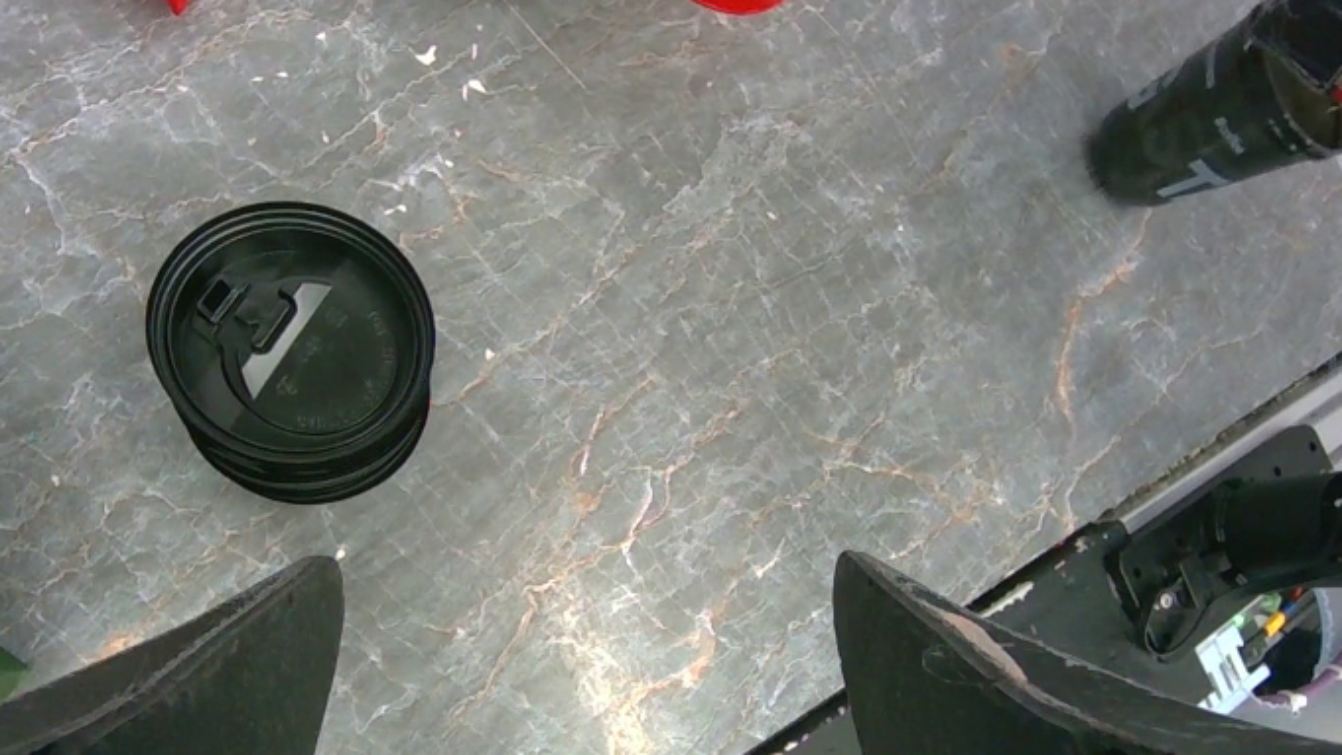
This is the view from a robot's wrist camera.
Q: Planning a pinch grasp on the lid near (288, 306): how wide is it? Tell me briefly.
A: About 9.1 cm across.
Q: Range to the lid near (288, 306)? Answer in a sentence.
A: Its depth is about 29.6 cm.
